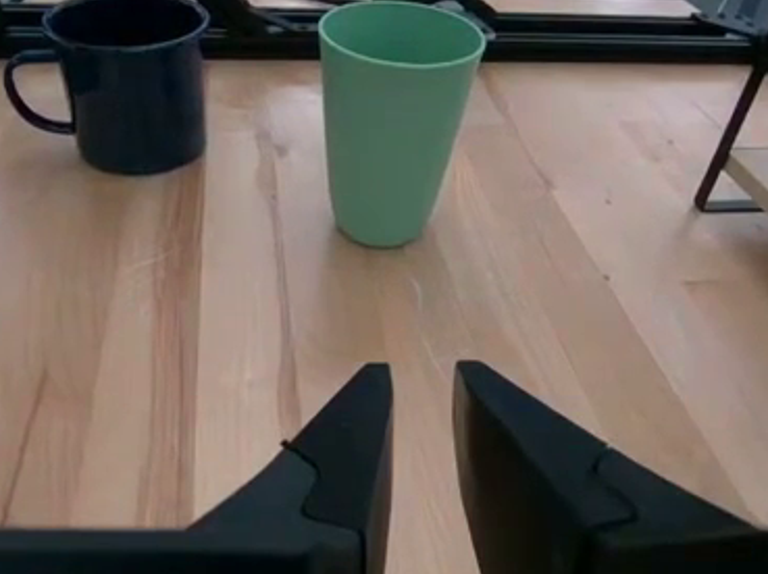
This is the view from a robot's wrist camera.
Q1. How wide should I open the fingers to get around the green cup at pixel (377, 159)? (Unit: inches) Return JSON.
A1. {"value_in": 3}

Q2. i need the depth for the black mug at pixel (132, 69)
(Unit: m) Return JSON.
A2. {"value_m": 0.39}

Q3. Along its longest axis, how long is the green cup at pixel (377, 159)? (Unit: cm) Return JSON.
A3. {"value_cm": 13}

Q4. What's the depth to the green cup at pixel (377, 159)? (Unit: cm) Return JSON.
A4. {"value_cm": 35}

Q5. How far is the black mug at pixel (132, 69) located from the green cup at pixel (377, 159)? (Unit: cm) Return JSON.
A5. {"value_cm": 16}

